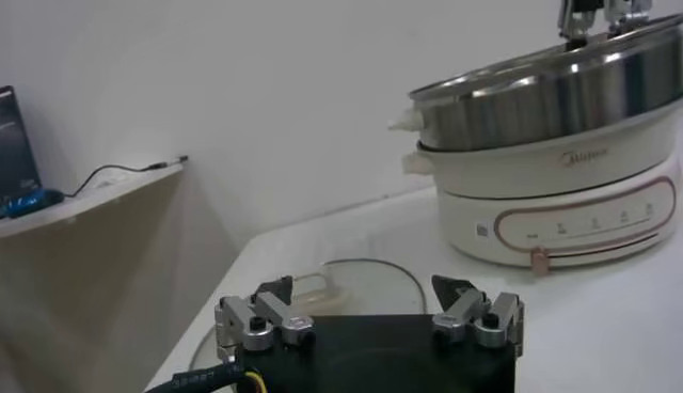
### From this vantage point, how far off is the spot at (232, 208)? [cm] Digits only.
81.9

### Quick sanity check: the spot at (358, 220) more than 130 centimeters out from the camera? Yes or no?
No

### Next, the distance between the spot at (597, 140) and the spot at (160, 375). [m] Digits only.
0.531

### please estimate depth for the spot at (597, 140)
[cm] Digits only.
31.4

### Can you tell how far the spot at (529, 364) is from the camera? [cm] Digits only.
28.3

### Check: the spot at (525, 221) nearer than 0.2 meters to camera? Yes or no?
No

